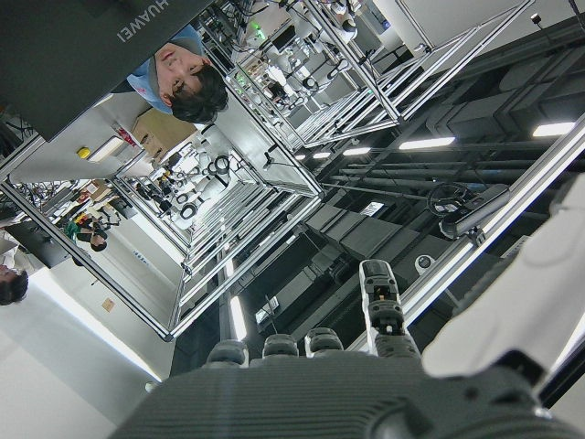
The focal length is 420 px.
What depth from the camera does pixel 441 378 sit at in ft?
0.239

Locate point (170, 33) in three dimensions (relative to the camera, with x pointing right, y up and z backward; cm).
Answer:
(-21.8, 33.5, -74.9)

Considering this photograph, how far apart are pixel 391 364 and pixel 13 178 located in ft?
8.047

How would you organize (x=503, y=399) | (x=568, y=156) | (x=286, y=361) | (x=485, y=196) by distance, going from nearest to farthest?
(x=503, y=399), (x=286, y=361), (x=485, y=196), (x=568, y=156)

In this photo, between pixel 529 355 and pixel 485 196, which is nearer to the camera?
pixel 529 355

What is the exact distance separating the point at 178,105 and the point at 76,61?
0.644 meters

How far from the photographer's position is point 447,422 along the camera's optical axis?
0.067 metres

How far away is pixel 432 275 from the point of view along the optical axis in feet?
2.160

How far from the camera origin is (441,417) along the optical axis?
68mm

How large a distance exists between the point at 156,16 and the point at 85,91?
7.09 inches

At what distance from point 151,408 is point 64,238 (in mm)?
2261

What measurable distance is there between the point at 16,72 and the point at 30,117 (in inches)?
2.93

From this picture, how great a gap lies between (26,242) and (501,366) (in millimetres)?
2641

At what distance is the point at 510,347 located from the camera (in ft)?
0.227

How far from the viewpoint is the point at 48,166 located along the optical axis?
236.7 cm

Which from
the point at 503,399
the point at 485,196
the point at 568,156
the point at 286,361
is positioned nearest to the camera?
the point at 503,399

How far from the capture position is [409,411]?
7.3 centimetres

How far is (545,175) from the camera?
2.190ft

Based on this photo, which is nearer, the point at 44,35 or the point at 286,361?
the point at 286,361

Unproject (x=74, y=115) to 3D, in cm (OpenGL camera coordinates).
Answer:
(-38.0, 18.6, -73.5)

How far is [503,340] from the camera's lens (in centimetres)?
7.0

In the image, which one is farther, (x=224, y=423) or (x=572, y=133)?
(x=572, y=133)

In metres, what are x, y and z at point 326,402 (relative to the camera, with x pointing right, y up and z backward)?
(0.006, -0.033, -0.079)
